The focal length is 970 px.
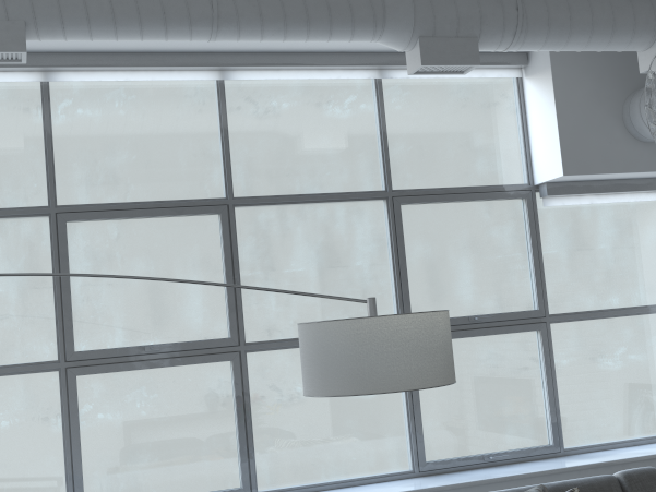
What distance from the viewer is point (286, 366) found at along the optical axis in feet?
73.3

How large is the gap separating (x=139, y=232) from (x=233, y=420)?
459cm

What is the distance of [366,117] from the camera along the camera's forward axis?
25180 mm

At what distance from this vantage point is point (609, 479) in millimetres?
4351

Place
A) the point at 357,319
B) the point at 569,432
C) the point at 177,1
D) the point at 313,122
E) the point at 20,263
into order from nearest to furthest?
1. the point at 357,319
2. the point at 177,1
3. the point at 20,263
4. the point at 313,122
5. the point at 569,432

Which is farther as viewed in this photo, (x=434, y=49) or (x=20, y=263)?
(x=20, y=263)

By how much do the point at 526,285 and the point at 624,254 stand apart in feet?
11.4

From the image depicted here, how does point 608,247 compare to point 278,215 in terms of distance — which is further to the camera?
point 608,247

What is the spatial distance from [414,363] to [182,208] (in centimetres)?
272

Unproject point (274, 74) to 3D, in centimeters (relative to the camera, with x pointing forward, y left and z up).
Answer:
(523, 29, 93)

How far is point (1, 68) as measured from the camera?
474 cm

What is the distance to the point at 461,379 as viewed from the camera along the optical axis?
25.0 metres

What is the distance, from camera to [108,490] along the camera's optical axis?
1811 cm

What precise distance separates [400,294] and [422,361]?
2792 millimetres

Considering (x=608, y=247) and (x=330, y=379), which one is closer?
(x=330, y=379)

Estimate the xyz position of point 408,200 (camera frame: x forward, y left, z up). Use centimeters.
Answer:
(542, -45, 26)

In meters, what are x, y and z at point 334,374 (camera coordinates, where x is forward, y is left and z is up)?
(2.56, -0.02, -0.34)

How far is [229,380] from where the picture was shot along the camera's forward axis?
21036 mm

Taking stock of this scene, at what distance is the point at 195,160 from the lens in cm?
2224

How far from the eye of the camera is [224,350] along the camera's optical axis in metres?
5.02

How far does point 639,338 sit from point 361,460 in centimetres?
941

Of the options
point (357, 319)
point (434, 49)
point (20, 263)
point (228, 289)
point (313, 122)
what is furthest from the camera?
point (313, 122)

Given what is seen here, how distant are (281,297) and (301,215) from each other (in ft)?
6.54
